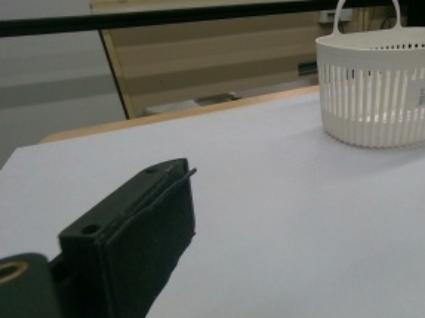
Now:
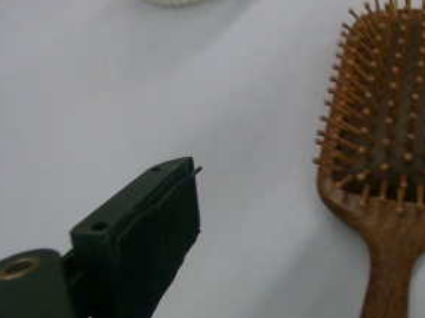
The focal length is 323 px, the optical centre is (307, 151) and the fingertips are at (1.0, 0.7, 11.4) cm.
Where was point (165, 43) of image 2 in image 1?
[342, 163]
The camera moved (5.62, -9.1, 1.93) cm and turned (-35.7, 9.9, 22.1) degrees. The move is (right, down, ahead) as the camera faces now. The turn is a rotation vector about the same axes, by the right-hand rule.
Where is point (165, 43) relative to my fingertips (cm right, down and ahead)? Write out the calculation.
Match in image 1: (342, 163)
Lens distortion: small
Without the rotation = (342, 163) rotated by (35.7, -9.9, -22.1) degrees = (244, -64)
Parallax in y = -64 - 43 = -107 px
Pixels from centre = -64 - 151 = -215 px
Depth = (focal length * move down - pixels from centre * move ahead) / parallax = (323 * (-9.1) - (-215) * 1.93) / (-107) = (-2939.3 - (-414.95)) / (-107) = -2524.35 / (-107) = 23.6 cm
Right of the camera = (x - centre x) * depth / focal length = (165 - 307) * 23.6 / 323 = -10.4 cm
Down from the camera = (y - centre y) * depth / focal length = (43 - 151) * 23.6 / 323 = -7.9 cm
From the fingertips = (right, down, depth) - fingertips = (-10.4, -7.9, 23.6) - (1.0, 0.7, 11.4) = (-11.4, -8.6, 12.2) cm
Between the fingers? no
